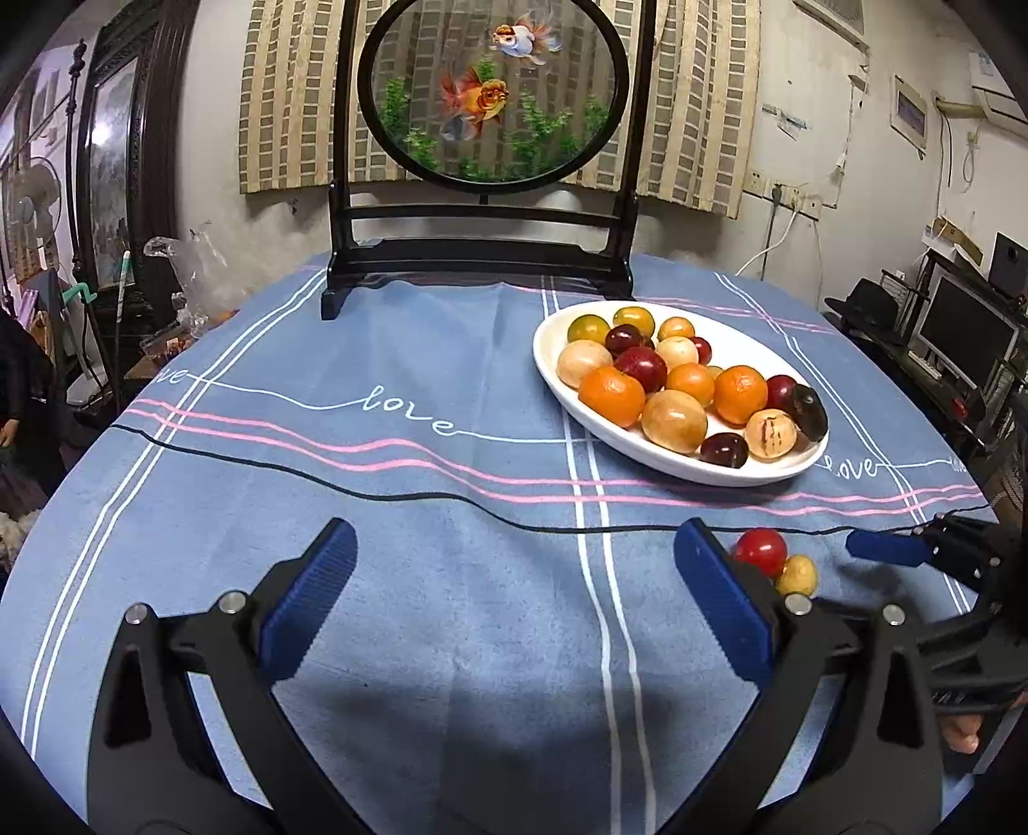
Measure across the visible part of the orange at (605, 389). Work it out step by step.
Physical span ≈ 4.3 cm
Edges: (584, 377), (641, 410)
Span in the image = sqrt((641 - 584)^2 + (410 - 377)^2) = 66 px
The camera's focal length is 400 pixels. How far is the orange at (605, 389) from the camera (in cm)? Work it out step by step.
Depth = focal length * physical span / span in the image = 400 * 4.3 / 66 = 26.1 cm
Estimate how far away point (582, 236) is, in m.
1.04
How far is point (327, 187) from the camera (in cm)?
93.8
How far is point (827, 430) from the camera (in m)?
0.22
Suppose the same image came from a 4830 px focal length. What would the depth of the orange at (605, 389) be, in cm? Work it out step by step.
Depth = focal length * physical span / span in the image = 4830 * 4.3 / 66 = 314.7 cm
